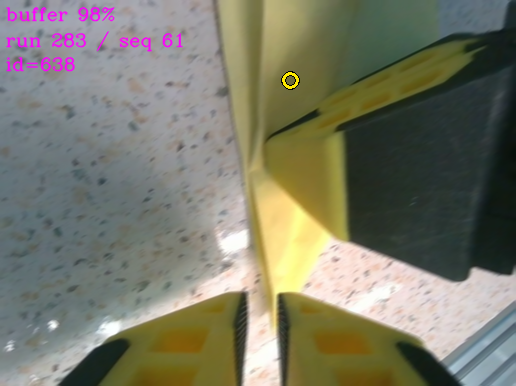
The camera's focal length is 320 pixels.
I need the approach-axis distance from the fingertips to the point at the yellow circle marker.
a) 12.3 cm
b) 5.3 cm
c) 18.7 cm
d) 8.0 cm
b
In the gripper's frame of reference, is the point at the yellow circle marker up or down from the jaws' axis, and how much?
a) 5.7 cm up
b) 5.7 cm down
a
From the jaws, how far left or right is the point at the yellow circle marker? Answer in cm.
1.0 cm to the right.
